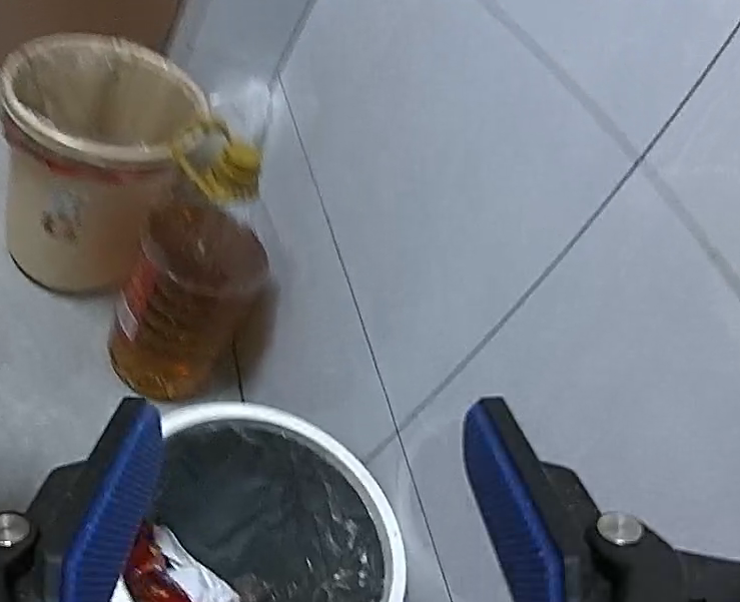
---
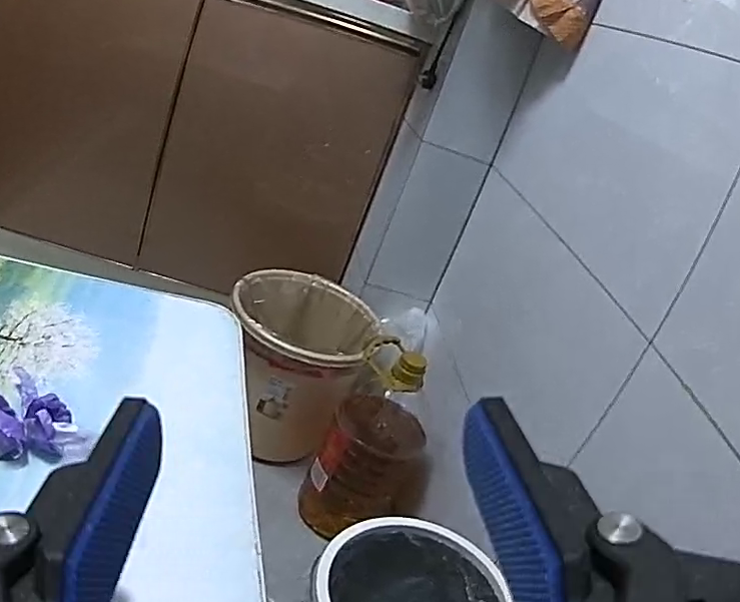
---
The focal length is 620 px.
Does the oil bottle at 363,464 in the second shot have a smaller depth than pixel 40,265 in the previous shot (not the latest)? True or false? False
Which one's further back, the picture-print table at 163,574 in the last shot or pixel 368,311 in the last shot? Pixel 368,311 in the last shot
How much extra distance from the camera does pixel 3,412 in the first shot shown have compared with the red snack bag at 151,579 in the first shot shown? About 13.9 cm
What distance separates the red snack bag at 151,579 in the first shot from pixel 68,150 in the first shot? About 45.0 cm
